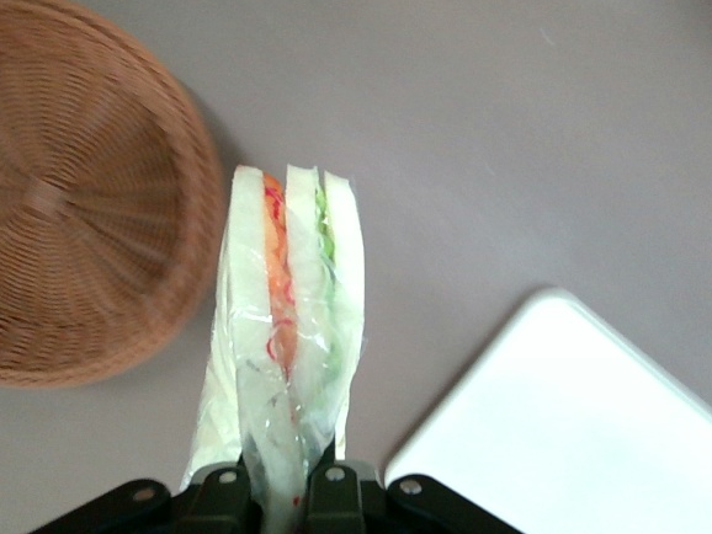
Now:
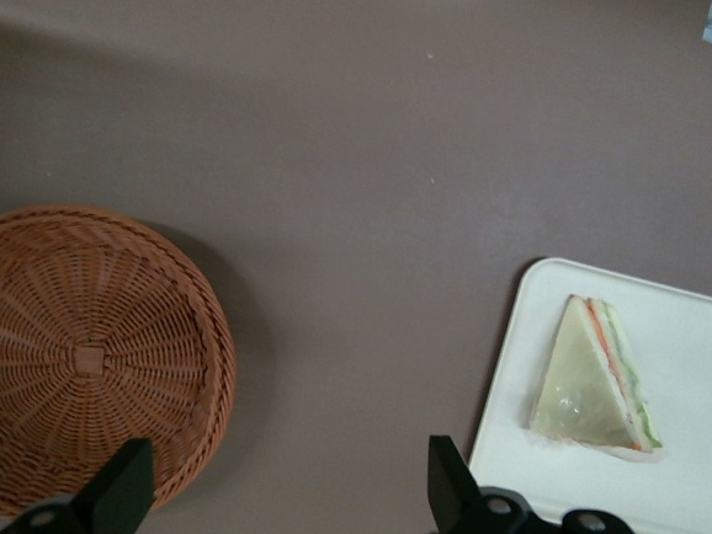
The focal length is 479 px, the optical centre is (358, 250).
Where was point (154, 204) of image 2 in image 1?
[188, 61]
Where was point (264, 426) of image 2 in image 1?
hidden
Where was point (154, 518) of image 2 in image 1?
[54, 392]
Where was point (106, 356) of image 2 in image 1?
[69, 203]
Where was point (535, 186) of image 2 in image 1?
[580, 217]
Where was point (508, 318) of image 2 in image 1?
[497, 333]
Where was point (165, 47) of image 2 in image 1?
out of view
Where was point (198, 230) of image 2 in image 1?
[225, 111]
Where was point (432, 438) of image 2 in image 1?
on the gripper
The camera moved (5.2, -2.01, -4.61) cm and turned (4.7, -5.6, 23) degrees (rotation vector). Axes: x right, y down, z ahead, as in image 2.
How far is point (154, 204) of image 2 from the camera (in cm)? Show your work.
Match in image 1: (188, 61)
Lens distortion: small
Corrected for the turn = (188, 61) rotated by (-4.7, 5.6, -23) degrees = (192, 177)
Disparity in x = 192 - 154 = 38 px
Pixels from centre = 192 - 358 = -166 px
Depth = (focal length * move right - pixels from centre * move ahead) / disparity = (479 * 5.2 - (-166) * (-4.61)) / 38 = (2490.8 - 765.26) / 38 = 1725.54 / 38 = 45.4 cm
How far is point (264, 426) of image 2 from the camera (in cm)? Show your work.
Match in image 1: hidden, so can't triangulate
Depth ≈ 47.8 cm
